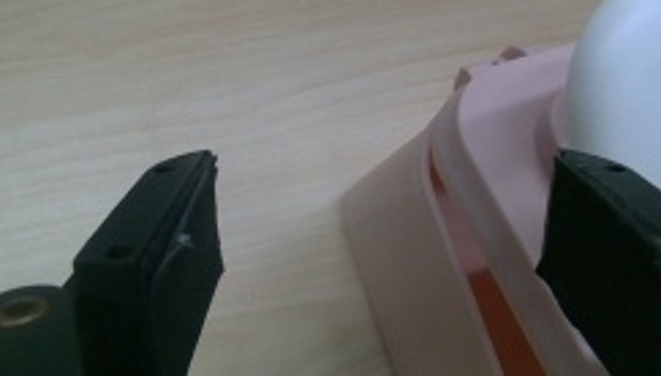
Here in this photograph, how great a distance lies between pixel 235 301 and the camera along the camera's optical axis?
28.8cm

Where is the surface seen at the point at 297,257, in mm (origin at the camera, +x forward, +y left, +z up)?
(299, 17, -34)

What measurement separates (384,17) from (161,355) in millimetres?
288

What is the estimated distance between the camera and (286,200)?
0.303 meters

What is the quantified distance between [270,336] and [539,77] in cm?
17.8

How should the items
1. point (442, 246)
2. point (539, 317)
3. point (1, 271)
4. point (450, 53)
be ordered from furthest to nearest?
point (450, 53) → point (1, 271) → point (442, 246) → point (539, 317)

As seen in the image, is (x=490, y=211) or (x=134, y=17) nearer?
(x=490, y=211)

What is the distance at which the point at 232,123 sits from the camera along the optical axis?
11.89 inches

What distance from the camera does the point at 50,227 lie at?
0.274 metres

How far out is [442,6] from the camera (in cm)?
34.3

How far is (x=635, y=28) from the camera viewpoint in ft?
0.426

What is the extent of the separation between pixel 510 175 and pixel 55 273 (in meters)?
0.209

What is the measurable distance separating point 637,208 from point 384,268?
0.181 metres

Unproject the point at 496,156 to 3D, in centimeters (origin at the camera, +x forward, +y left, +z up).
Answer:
(17.0, -4.7, 0.9)

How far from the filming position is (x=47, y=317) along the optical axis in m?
0.066

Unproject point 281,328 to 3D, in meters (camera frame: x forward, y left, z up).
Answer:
(0.291, 0.024, -0.068)

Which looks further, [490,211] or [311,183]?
[311,183]

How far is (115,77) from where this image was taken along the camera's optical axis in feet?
0.956

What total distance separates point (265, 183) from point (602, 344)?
0.748 feet

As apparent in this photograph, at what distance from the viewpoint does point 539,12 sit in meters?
0.359

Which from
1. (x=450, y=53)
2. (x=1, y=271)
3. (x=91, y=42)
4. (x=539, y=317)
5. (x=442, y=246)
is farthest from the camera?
(x=450, y=53)

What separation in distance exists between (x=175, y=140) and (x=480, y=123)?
17.2 centimetres

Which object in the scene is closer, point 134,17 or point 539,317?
point 539,317
